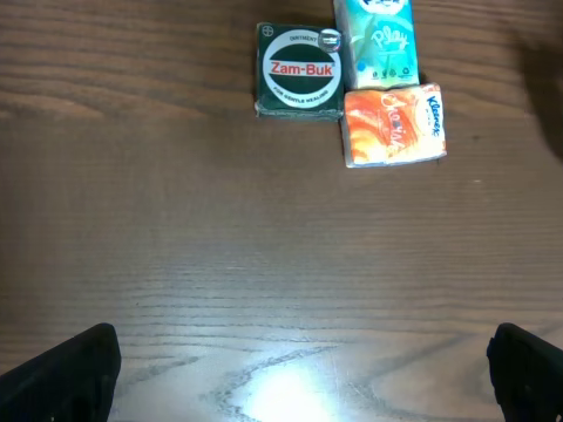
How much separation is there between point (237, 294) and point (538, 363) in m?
0.24

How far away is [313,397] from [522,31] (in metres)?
0.35

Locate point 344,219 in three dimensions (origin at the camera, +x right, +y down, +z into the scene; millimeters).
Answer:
(50, 7, 299)

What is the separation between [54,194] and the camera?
0.934 feet

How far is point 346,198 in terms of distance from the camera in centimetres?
29.9

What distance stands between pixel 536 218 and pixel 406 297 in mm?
132

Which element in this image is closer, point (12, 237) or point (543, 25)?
point (12, 237)

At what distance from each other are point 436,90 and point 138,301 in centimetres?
27.0

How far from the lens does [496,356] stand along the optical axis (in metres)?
0.09

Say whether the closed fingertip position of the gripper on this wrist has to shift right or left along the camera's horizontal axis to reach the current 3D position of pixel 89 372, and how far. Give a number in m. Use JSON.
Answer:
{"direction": "left", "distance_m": 0.047}

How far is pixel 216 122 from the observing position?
291 millimetres

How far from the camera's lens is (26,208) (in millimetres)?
284

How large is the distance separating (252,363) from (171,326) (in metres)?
0.07

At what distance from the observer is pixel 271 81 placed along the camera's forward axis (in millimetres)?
268

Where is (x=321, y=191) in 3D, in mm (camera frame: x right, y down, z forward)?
(32, -15, 297)

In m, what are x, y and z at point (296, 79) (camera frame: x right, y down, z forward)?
(0.011, -0.093, 0.270)

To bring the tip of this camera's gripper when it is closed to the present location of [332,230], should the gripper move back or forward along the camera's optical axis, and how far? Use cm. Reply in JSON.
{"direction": "forward", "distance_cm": 20.3}

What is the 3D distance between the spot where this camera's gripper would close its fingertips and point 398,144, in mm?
208

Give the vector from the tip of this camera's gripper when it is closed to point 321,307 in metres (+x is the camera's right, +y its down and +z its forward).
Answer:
(0.028, 0.042, 0.205)

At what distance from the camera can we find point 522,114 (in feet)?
1.01

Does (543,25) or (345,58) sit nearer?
(345,58)

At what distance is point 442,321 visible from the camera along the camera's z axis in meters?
0.31

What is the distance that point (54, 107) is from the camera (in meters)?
0.28

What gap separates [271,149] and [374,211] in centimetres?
9.5
